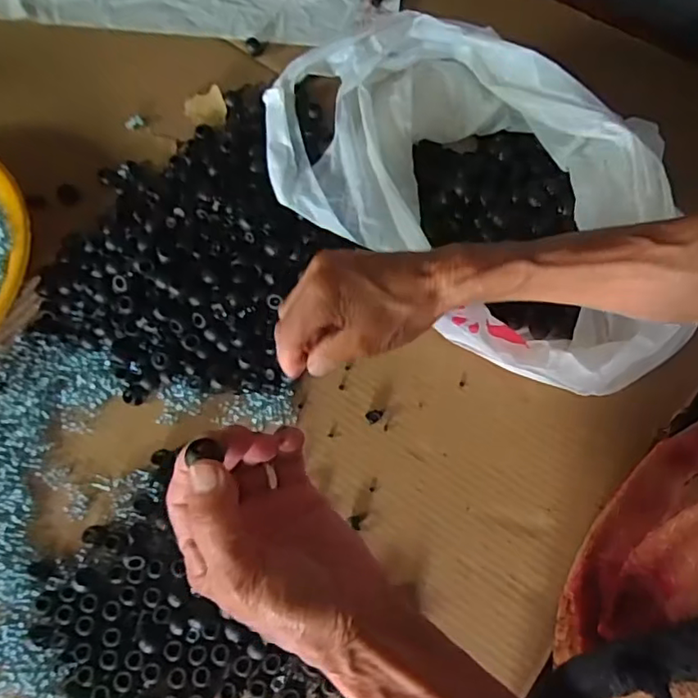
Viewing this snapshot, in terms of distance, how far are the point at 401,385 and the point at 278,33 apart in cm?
36.9

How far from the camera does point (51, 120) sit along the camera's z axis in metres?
0.554

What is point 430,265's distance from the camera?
32.8 centimetres

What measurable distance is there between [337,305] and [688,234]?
8.20 inches

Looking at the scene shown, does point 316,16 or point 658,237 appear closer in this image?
point 658,237

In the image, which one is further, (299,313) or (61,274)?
(61,274)

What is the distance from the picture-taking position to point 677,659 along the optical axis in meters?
0.183

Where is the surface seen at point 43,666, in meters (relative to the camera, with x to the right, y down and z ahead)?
(-0.191, 0.205, 0.376)

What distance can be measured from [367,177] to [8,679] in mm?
418

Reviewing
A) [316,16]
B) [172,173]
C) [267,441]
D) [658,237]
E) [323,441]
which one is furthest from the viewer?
[316,16]

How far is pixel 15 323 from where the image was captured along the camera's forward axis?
0.487m

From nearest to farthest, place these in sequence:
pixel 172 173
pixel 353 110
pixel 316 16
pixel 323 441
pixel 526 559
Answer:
pixel 526 559
pixel 323 441
pixel 353 110
pixel 172 173
pixel 316 16

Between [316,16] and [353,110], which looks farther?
[316,16]

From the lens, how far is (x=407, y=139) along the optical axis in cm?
45.9

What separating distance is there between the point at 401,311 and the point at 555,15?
434mm

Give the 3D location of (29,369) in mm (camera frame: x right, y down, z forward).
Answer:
(-235, 19, 466)

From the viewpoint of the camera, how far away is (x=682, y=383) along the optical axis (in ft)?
1.325

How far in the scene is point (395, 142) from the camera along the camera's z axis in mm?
458

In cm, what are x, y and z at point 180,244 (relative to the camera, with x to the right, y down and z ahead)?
(-11.8, -7.4, 44.7)

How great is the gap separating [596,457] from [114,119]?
496 mm

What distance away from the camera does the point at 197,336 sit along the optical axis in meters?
0.445

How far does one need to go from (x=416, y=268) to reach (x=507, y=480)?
0.169m

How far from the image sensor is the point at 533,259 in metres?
0.323
